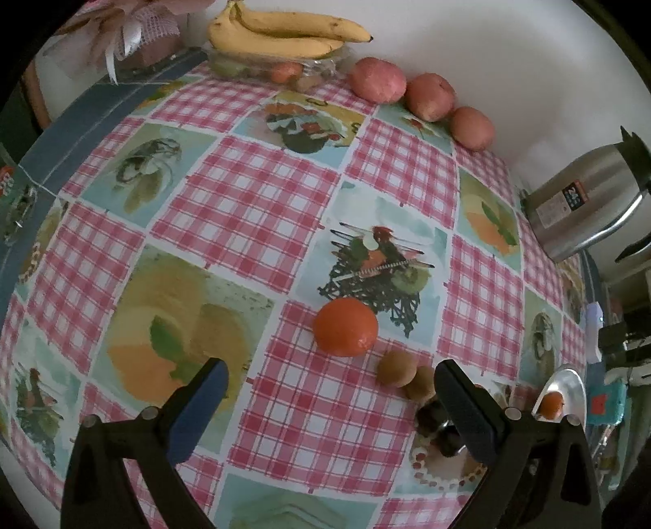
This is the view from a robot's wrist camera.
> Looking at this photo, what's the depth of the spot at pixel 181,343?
5.5 inches
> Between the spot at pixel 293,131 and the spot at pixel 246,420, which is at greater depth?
the spot at pixel 293,131
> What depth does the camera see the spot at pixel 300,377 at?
6.1 inches
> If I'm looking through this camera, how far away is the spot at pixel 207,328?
5.8 inches
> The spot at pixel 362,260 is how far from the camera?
7.5 inches
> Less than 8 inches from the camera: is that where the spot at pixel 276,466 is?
yes
